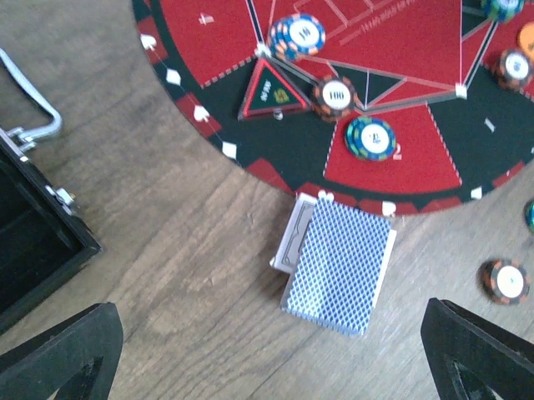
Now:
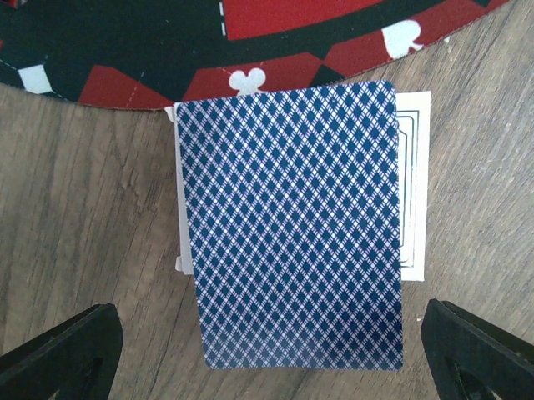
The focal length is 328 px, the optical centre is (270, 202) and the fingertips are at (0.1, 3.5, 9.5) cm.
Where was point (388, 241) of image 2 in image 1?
[372, 284]
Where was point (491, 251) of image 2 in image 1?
[399, 311]
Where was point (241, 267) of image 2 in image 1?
[316, 274]
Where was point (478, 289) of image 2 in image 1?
[390, 327]
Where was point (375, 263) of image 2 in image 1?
[366, 291]
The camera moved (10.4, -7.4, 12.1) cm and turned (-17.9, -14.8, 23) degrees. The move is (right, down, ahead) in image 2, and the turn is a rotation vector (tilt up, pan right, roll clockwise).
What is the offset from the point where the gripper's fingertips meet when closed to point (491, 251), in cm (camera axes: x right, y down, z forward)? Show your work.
Same point in image 1: (399, 311)
Lens distortion: small
With the camera's turn undone = (399, 311) rotated by (17.9, 14.8, -23) degrees = (520, 131)
Parallax in y = 131 - 251 = -120 px
Pixels from centre = 131 - 202 = -71 px
Depth = (focal length * move down - pixels from centre * move ahead) / parallax = (328 * (-7.4) - (-71) * 12.1) / (-120) = (-2427.2 - (-859.1)) / (-120) = -1568.1 / (-120) = 13.1 cm
Right of the camera: about 9.0 cm
Down from the camera: about 2.0 cm
Offset = (right, down, depth) - fingertips = (9.0, 2.0, 13.1) - (0.1, 3.5, 9.5) = (8.9, -1.5, 3.6) cm
Between the fingers? no
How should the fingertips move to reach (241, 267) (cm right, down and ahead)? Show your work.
Same point in image 1: (316, 274)
Lens distortion: small
With the camera's turn undone = (316, 274) rotated by (17.9, 14.8, -23) degrees = (411, 131)
Parallax in x = 411 - 241 = 170 px
Pixels from centre = 411 - 270 = 141 px
Depth = (focal length * move right - pixels from centre * move ahead) / parallax = (328 * 10.4 - 141 * 12.1) / 170 = (3411.2 - 1706.1) / 170 = 1705.1 / 170 = 10.0 cm
Right of the camera = (x - centre x) * depth / focal length = (241 - 270) * 10.0 / 328 = -0.9 cm
Down from the camera = (y - centre y) * depth / focal length = (267 - 202) * 10.0 / 328 = 2.0 cm
Offset = (right, down, depth) - fingertips = (-0.9, 2.0, 10.0) - (0.1, 3.5, 9.5) = (-1.0, -1.5, 0.5) cm
Between the fingers? maybe
